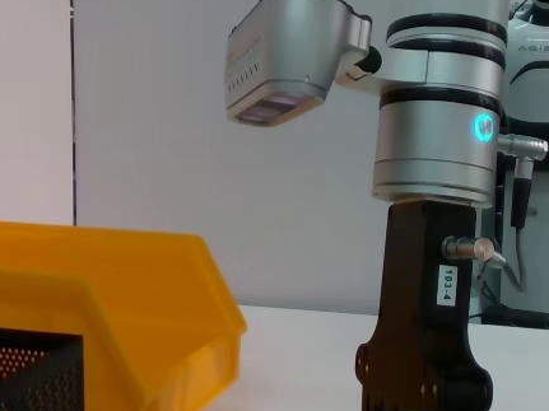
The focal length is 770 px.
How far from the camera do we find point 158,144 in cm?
82.7

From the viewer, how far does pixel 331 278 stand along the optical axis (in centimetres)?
80.3

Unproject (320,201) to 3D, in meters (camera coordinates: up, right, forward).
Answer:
(0.004, 0.047, 0.796)

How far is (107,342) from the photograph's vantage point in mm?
404

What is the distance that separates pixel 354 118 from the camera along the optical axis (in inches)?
30.66

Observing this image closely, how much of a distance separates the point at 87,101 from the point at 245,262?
0.791 feet

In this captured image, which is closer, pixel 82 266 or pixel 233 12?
pixel 82 266

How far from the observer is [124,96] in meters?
0.830

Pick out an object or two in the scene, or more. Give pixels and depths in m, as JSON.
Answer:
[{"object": "trash can", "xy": [83, 299], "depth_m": 0.405}, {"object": "pen holder", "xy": [7, 401], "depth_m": 0.289}]

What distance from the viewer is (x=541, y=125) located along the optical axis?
2.216 meters

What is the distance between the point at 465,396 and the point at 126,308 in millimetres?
279

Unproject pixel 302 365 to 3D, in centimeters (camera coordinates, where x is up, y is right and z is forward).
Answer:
(-12.8, 2.3, 62.3)

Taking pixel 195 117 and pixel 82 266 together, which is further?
pixel 195 117

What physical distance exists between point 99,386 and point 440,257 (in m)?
0.188

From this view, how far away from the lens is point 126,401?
1.320 feet

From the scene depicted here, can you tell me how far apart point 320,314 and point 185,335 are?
27.0 centimetres

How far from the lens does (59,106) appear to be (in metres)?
0.820

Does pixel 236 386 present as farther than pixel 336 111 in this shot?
No
